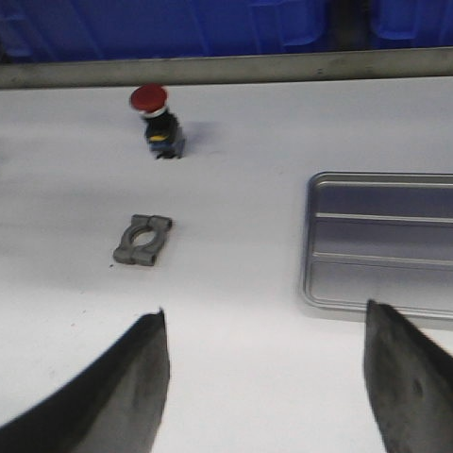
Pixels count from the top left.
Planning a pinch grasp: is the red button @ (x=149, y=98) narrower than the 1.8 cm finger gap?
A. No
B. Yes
A
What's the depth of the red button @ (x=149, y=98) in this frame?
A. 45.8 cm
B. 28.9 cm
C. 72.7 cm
A
